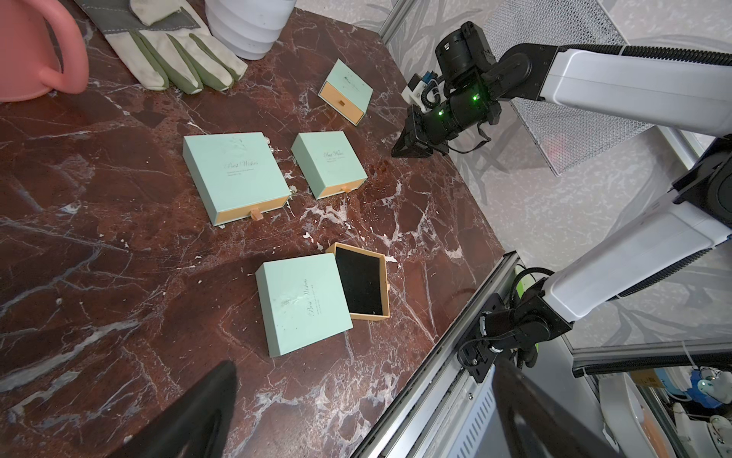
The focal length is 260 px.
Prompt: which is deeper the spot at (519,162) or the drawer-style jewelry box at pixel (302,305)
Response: the spot at (519,162)

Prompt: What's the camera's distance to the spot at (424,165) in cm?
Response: 63.4 cm

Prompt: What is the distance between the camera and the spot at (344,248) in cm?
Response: 36.3 cm

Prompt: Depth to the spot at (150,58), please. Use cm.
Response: 32.1 cm

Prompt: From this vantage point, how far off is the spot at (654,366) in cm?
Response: 57.0 cm

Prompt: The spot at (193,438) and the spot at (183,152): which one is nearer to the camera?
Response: the spot at (193,438)

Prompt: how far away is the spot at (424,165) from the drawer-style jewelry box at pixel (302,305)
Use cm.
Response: 46.7 cm

